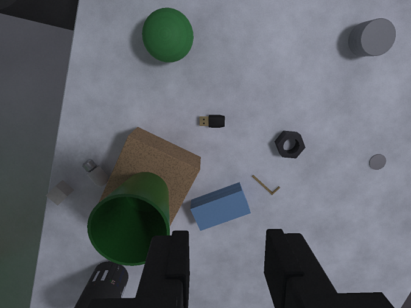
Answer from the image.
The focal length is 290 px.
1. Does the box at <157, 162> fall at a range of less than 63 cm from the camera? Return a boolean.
True
